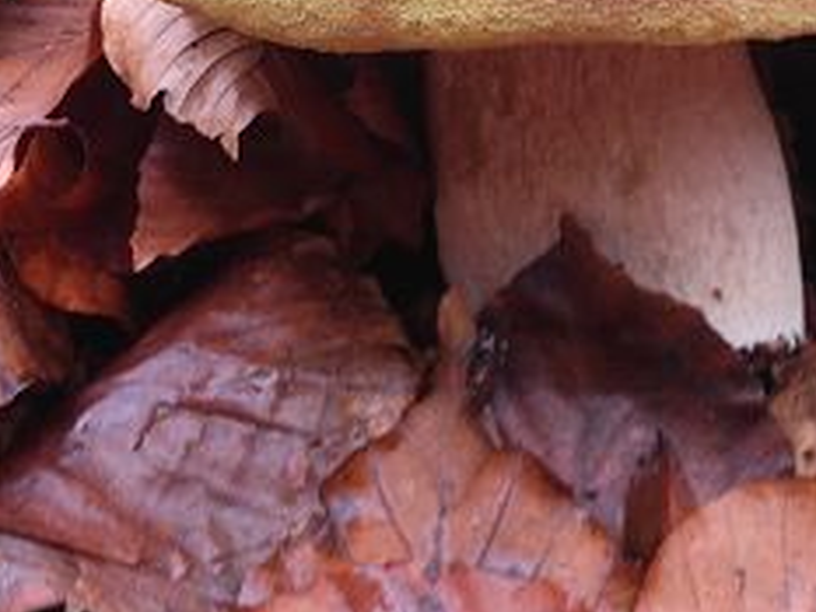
width of the white mushroom stem at (618, 173) (inches): 1.8
the fallen leaf at (183, 463) camera depth (inches): 11.0
